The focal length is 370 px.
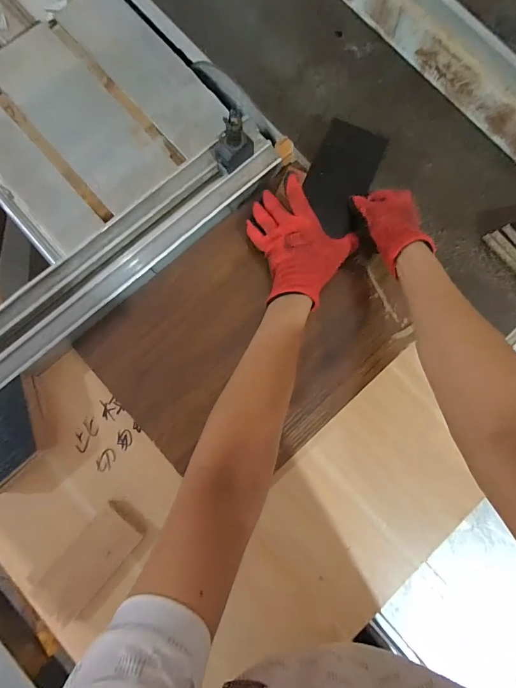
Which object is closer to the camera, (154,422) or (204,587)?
(204,587)

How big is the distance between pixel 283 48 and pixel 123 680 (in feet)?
2.740

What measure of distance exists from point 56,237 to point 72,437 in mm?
303

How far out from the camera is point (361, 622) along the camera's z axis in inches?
19.28

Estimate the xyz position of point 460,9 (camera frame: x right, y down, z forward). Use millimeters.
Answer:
(299, -494, 542)

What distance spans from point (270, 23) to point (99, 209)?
450mm

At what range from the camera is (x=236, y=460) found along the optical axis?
1.118 feet

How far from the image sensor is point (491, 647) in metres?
0.502

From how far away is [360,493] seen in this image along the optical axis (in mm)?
508

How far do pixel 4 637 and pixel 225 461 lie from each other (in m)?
0.513

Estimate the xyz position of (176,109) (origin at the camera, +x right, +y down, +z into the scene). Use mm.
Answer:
(-136, -389, 609)

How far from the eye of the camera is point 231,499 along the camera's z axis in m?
0.322

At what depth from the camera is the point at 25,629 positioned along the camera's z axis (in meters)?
0.551

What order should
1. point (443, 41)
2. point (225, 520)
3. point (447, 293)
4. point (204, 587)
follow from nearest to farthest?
point (204, 587) → point (225, 520) → point (447, 293) → point (443, 41)

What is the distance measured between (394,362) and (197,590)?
0.385m

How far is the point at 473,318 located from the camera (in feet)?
1.208

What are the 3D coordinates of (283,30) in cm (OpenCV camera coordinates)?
(4.4, -54.9, 64.4)

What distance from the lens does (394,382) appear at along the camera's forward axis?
522 millimetres

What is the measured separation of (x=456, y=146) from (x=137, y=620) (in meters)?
0.763

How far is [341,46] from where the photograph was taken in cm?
62.7

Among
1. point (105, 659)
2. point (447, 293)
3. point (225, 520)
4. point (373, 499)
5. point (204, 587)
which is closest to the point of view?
point (105, 659)

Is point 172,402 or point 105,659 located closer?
point 105,659

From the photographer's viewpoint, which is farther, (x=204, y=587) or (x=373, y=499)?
(x=373, y=499)
